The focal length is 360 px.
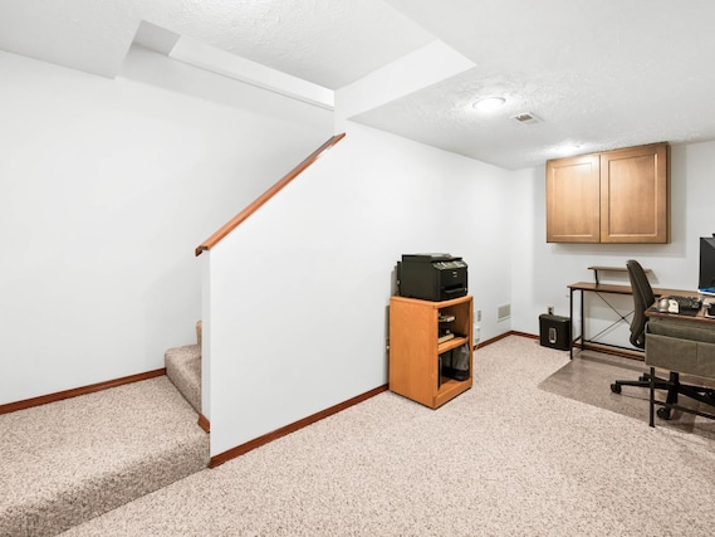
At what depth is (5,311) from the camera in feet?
7.22

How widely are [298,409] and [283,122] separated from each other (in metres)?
2.53

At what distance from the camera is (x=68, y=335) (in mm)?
2419

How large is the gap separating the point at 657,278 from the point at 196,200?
463 cm

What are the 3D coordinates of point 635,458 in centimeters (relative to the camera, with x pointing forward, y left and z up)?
(214, -163, -111)

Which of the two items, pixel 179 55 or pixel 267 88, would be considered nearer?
pixel 179 55

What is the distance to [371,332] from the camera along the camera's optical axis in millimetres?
2982

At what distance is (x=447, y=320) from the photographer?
2.97m

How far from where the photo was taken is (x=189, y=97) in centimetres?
285

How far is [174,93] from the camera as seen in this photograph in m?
2.78

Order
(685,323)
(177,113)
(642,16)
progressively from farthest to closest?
(177,113) > (685,323) > (642,16)

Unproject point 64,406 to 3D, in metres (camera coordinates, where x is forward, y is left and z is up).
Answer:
(2.31, 1.88, -0.89)

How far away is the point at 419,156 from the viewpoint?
3373 mm

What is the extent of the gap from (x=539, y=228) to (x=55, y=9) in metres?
4.84

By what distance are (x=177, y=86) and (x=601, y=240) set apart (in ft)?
14.0

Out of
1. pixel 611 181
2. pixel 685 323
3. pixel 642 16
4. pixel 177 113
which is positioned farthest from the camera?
pixel 611 181

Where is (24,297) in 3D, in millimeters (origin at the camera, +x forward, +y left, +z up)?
(2256, 2094, -182)

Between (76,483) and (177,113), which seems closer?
(76,483)

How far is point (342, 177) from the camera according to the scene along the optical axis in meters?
2.71

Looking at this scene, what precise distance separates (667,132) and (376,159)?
260 centimetres

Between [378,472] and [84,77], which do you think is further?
[84,77]

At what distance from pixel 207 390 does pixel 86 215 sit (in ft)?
4.92

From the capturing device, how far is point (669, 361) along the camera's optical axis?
7.81ft
